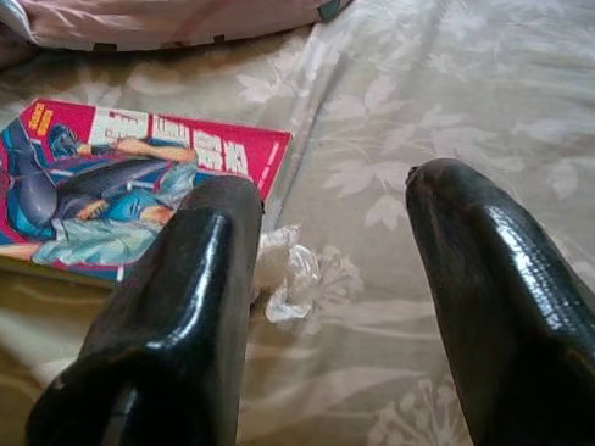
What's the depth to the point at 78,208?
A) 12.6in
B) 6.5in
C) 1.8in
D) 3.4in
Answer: A
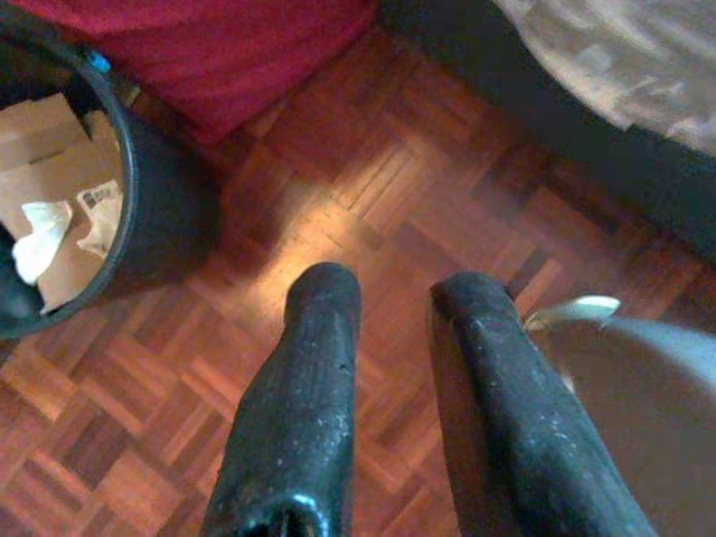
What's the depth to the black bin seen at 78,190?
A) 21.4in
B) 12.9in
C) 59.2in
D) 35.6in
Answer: A
